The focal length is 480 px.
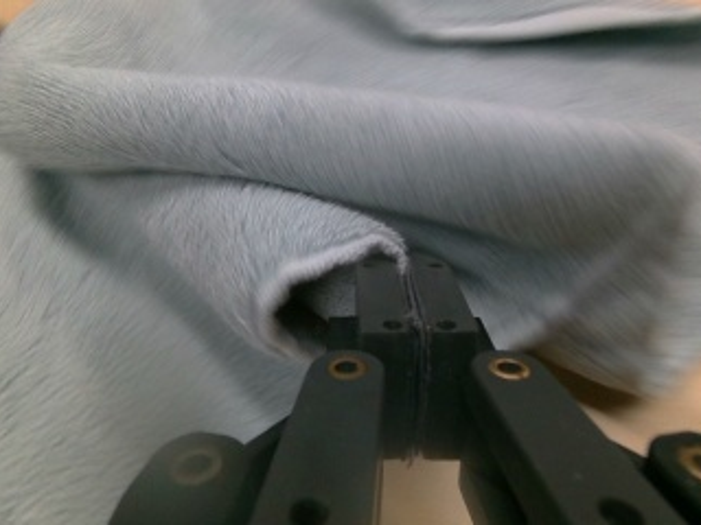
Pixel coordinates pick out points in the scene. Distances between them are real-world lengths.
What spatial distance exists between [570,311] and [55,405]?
0.173m

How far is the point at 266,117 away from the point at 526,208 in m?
0.073

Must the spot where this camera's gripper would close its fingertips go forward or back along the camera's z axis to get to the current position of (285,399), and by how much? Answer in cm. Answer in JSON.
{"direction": "forward", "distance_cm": 4.0}

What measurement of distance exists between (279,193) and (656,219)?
0.298ft

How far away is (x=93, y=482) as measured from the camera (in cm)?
14.6

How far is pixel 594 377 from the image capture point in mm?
130

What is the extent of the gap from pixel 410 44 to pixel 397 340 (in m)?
0.175

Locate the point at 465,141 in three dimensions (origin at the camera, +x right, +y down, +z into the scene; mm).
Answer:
(27, -29, 112)

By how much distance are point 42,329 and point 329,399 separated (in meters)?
0.172

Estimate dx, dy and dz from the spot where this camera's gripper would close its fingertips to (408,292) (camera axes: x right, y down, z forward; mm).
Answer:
(1, -1, -18)

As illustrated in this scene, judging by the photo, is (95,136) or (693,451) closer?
(693,451)

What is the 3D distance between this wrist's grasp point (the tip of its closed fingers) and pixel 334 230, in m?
0.022

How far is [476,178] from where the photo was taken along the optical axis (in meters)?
0.110

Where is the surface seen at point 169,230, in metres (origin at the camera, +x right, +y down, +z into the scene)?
(-0.053, -0.009, 0.141)

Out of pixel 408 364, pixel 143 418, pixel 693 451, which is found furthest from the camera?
pixel 143 418

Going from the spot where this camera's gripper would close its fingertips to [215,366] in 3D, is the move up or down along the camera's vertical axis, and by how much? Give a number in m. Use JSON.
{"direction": "down", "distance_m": 0.030}

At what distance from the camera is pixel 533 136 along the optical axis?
106 mm

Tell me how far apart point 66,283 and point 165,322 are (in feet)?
0.171

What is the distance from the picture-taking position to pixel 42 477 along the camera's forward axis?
0.151 meters

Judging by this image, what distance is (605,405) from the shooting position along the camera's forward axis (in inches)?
5.26

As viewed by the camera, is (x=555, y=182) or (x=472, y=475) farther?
(x=555, y=182)

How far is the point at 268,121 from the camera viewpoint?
13.0 centimetres

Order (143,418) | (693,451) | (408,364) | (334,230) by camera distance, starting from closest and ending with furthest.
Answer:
(693,451) < (408,364) < (334,230) < (143,418)

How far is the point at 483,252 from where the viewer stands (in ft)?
0.409

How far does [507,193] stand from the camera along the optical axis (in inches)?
4.19

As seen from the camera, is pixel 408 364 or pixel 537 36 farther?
pixel 537 36

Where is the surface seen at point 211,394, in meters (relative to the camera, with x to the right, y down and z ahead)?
(-0.047, 0.045, 0.163)
